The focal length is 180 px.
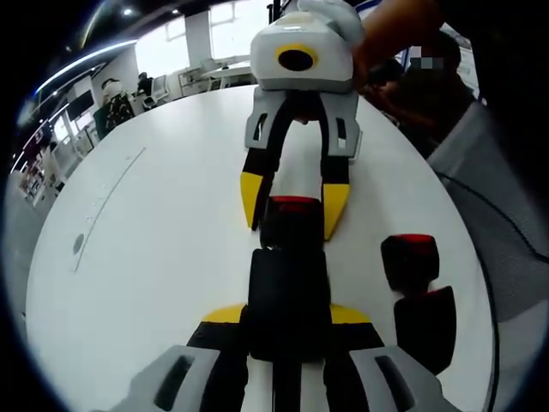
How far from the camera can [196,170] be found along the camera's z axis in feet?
0.731

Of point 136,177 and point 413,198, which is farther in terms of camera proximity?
point 136,177

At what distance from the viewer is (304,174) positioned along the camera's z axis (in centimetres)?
20.9

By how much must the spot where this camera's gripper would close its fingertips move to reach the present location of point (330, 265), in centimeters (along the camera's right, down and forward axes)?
(3.5, -2.1, 2.7)

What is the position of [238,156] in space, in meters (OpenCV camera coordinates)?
(-0.063, -0.088, 0.235)

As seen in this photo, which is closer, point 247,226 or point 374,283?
point 374,283

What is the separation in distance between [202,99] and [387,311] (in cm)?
70.0

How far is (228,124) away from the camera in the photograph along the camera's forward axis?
0.311 metres

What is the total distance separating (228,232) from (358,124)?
147 mm

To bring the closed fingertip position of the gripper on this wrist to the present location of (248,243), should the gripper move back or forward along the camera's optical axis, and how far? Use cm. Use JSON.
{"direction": "forward", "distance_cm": 4.1}

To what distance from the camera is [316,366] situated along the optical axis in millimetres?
95

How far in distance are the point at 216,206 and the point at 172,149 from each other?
0.633ft

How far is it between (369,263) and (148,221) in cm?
23.8

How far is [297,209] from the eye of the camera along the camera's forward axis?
0.137 m

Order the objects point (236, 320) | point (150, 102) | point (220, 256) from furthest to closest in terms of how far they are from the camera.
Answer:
point (150, 102), point (220, 256), point (236, 320)

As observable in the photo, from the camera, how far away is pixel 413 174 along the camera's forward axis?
0.217 m

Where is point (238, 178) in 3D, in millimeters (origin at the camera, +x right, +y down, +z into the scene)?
(-54, -49, 207)

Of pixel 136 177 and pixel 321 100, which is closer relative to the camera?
pixel 321 100

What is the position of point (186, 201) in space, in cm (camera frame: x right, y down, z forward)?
(-11.2, -2.2, 18.8)

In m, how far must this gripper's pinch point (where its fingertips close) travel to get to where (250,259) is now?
0.051

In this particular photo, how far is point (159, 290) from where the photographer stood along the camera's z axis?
12.6 cm

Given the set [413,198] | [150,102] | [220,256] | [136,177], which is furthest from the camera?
[150,102]

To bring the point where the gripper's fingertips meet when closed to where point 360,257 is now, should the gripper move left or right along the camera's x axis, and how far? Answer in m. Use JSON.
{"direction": "right", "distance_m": 0.064}

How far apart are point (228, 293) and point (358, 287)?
0.103m

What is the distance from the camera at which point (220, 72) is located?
1.291 m

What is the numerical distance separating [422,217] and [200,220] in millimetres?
250

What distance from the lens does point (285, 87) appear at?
0.406ft
